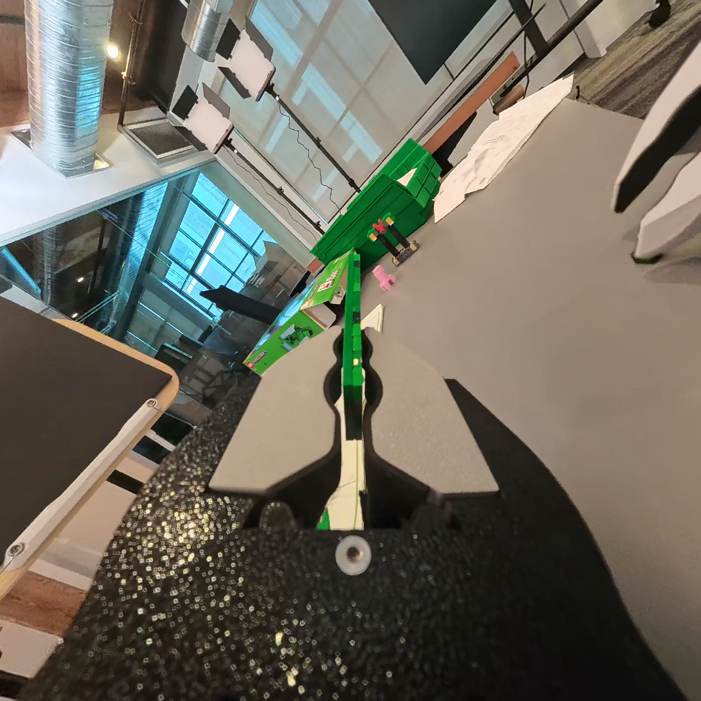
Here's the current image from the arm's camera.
**Question:** What is the distance between the camera and point (245,131), in cm? Leave out the unit.
**Answer:** 397

**Question:** From where the camera is, is point (469,421) the more distant one compared to point (281,202)? True or false?
**Answer:** false

**Question:** distance camera point (272,218)
In cm, please. Leave out the unit.
**Answer:** 437

**Question:** Can you tell me which is farther away, point (161,49) or point (5,434)?
**Answer:** point (161,49)

**Question:** Can you tell how far point (350,2) is from the camera, in cm? Leave out the unit.
**Answer:** 297

